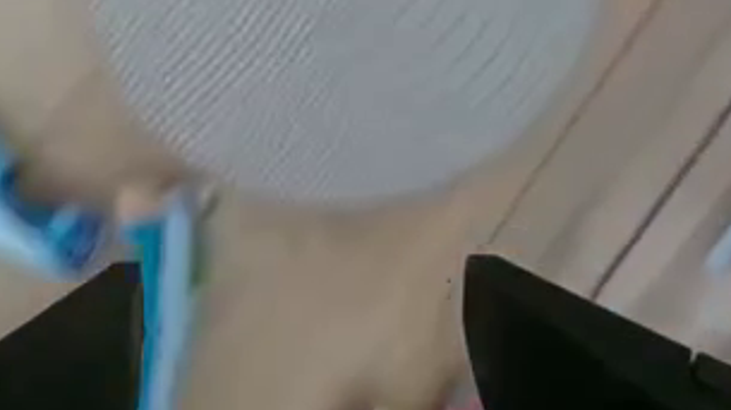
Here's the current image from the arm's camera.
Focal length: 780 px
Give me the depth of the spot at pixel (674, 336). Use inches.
roughly 14.6 in
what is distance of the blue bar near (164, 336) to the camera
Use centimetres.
roughly 29.7 cm
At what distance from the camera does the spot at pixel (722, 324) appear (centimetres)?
roughly 37.5 cm
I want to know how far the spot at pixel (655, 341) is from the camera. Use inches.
roughly 3.4 in
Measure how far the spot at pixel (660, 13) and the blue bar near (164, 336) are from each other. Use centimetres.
roughly 23.4 cm
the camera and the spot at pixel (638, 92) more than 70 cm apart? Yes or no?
no
